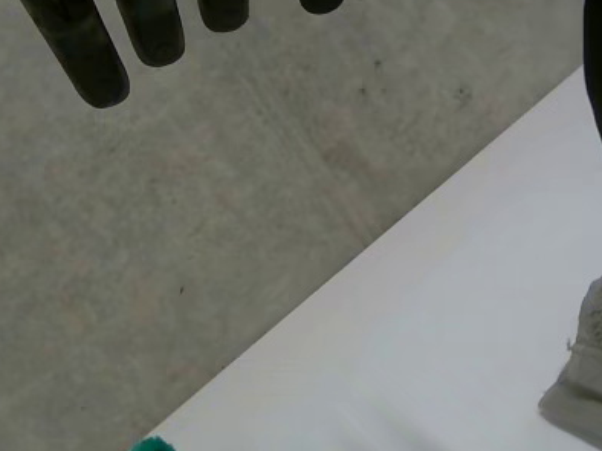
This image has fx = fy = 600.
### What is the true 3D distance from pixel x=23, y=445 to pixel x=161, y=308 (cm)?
19.4 cm

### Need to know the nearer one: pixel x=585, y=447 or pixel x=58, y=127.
pixel x=585, y=447

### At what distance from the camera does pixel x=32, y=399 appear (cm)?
62.7 cm

